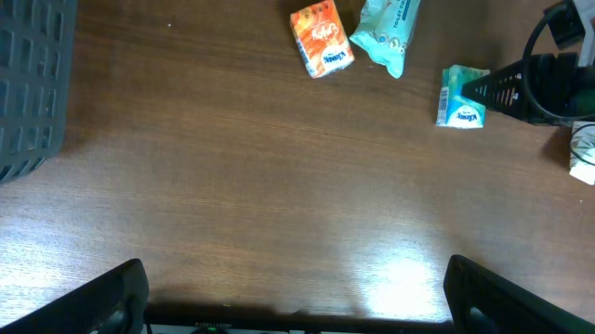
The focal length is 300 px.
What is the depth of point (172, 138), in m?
0.359
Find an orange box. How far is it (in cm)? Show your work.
Position in the image: (317, 27)
Endpoints: (298, 47), (343, 30)
Apparent size = sqrt((343 - 298)**2 + (47 - 30)**2) = 48 px
Physical size ~ 5.5 cm
Distance from the camera = focal length * physical size / apparent size = 300 * 5.5 / 48 = 34.4 cm
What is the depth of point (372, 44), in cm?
34.1
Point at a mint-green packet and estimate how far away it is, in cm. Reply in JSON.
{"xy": [461, 112], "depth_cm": 37.9}
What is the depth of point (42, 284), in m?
0.356
